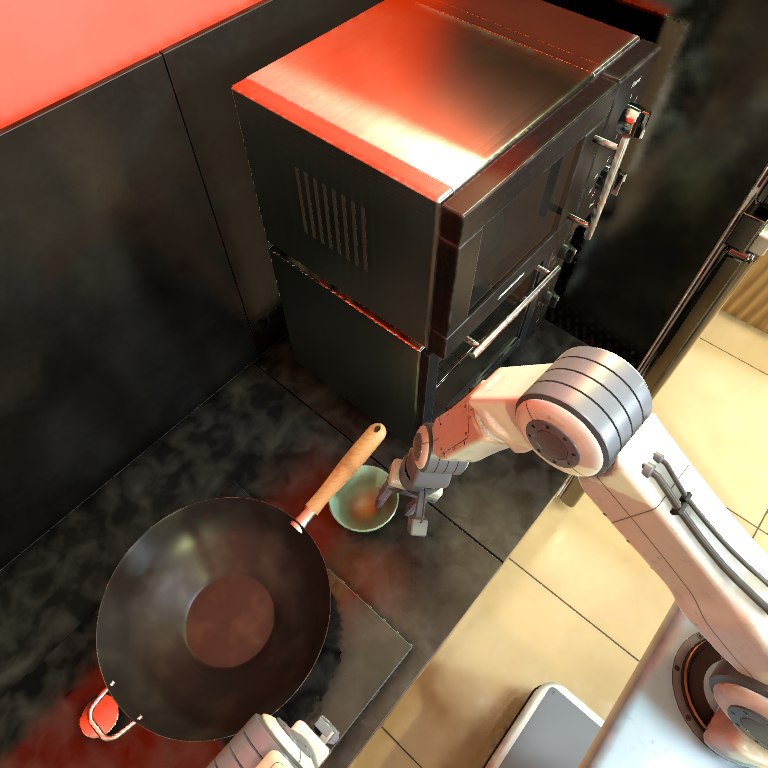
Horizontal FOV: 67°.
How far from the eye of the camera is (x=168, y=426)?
1.11m

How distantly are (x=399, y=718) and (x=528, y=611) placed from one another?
1.515 ft

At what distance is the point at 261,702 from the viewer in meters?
0.77

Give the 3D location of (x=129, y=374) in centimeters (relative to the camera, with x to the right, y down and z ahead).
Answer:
(-41.7, -1.6, 95.0)

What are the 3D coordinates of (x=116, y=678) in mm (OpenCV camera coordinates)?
(-354, 390, 767)

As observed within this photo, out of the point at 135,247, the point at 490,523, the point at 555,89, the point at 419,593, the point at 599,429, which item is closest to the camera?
the point at 599,429

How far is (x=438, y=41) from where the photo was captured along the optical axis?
2.481ft

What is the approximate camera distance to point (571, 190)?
2.610 ft

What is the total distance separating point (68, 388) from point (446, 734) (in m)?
1.28

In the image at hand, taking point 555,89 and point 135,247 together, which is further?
point 135,247

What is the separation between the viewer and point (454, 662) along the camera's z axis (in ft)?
5.26

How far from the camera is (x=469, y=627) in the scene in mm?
1651

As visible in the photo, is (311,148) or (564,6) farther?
(564,6)

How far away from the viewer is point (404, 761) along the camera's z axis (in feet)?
4.85

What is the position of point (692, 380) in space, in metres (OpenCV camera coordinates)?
(1.118, -0.013, 2.101)

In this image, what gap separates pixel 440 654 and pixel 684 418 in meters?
1.16

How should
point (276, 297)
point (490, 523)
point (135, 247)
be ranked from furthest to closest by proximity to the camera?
point (276, 297)
point (490, 523)
point (135, 247)

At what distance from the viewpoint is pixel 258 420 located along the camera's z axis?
112.9 cm

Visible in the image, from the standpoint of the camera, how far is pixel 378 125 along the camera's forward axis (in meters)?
0.66

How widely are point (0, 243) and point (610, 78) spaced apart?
2.474ft

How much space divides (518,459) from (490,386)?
542mm

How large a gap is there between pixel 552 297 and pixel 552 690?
0.93 m
